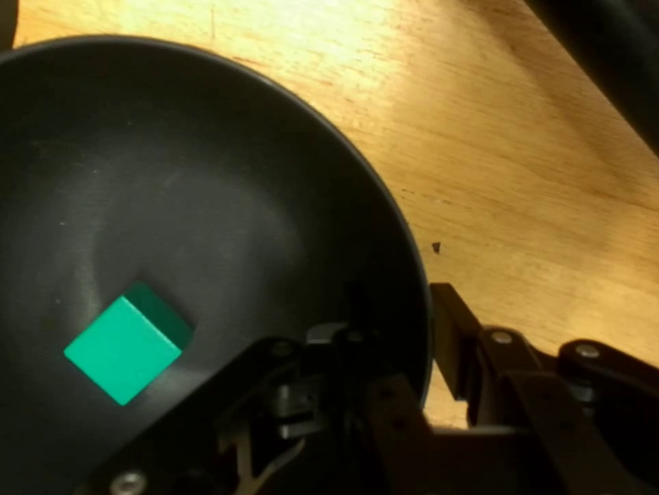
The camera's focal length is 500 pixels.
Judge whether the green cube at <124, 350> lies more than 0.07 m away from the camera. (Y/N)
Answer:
Y
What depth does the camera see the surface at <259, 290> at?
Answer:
approximately 0.197 m
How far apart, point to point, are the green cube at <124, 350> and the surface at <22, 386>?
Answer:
approximately 0.037 m
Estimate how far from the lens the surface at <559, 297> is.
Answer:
approximately 0.208 m
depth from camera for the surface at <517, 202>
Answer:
approximately 0.200 m
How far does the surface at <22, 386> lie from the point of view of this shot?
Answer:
approximately 0.176 m
